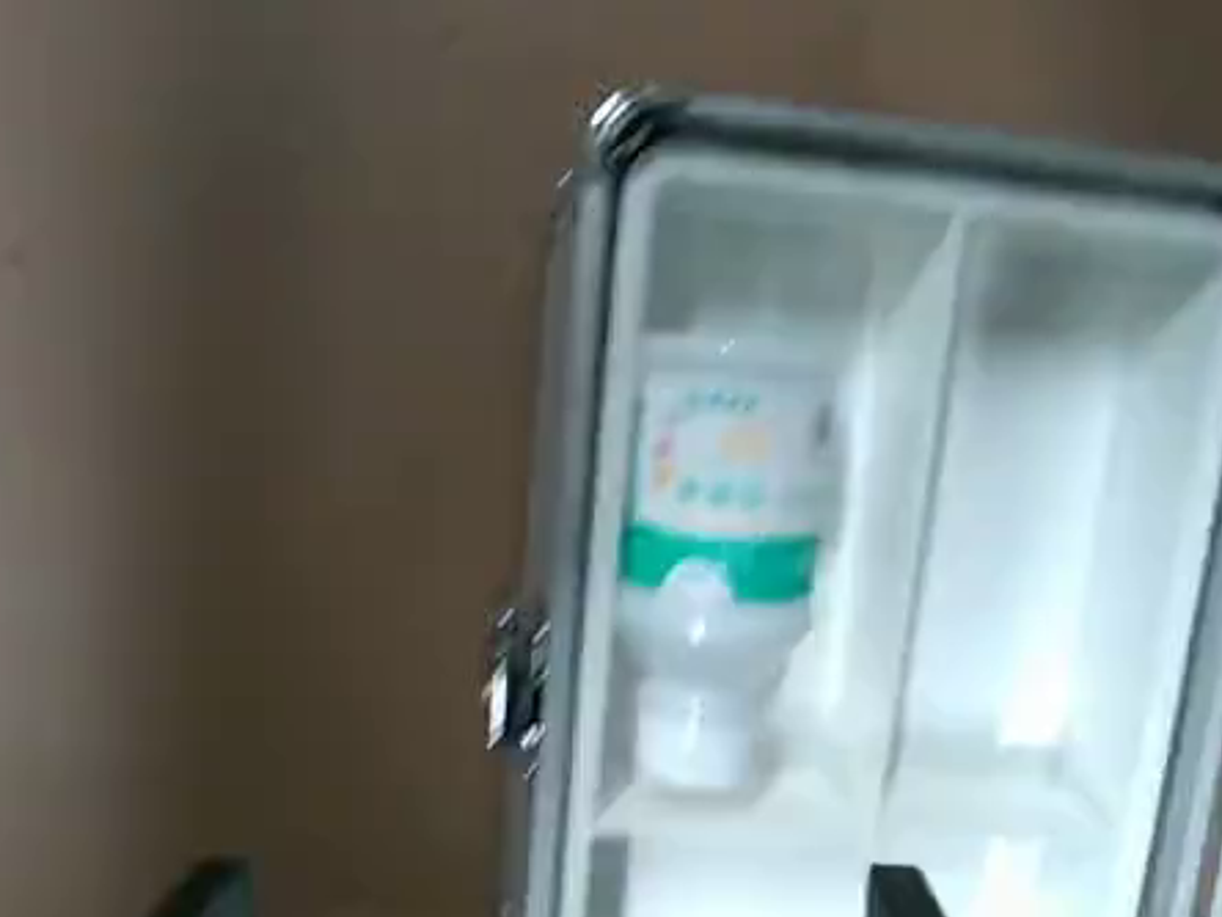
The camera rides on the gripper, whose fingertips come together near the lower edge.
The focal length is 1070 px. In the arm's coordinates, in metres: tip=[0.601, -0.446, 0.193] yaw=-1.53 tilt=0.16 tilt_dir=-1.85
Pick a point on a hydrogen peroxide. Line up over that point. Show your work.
Hydrogen peroxide: at (719, 552)
Going straight down, the gripper lands at: (537, 719)
Gap right in the picture ≈ 0.038 m
Gap up in the picture ≈ 0.035 m
Picture right, in the arm's axes = (cos(yaw), sin(yaw)) = (cos(-1.53), sin(-1.53)) = (0.041, -0.999)
Picture up, in the arm's axes = (-sin(yaw), cos(yaw)) = (0.999, 0.041)
Move = gap right * picture right + gap up * picture up = 0.038 * (0.041, -0.999) + 0.035 * (0.999, 0.041) = (0.037, -0.037) m
New position = tip + move = (0.601, -0.446) + (0.037, -0.037) = (0.638, -0.483) m
Length of the move = sqrt(0.037^2 + (-0.037)^2) = 0.052 m
Lined up before the move (within 0.02 m)? 0.052 >= 0.02, so no
